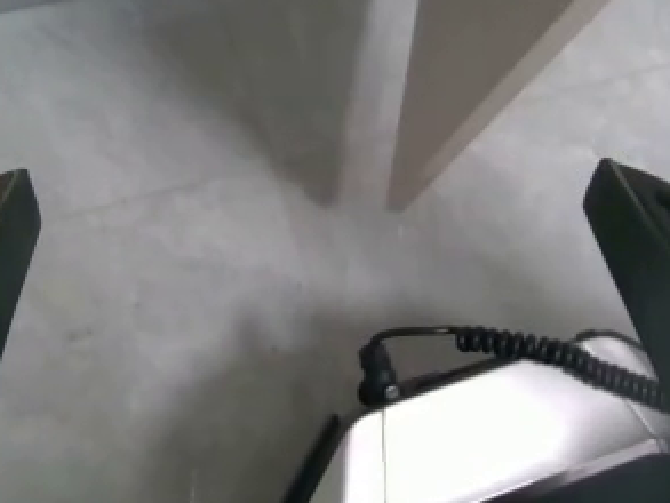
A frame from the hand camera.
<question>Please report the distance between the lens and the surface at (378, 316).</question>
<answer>843 millimetres.</answer>
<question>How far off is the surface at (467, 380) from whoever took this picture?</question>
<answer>580 millimetres.</answer>
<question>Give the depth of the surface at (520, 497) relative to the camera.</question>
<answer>571 millimetres.</answer>
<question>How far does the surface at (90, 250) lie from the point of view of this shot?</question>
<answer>794 millimetres.</answer>
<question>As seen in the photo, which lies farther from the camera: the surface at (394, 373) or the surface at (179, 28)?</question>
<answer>The surface at (179, 28).</answer>
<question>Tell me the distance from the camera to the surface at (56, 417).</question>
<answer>740 millimetres.</answer>
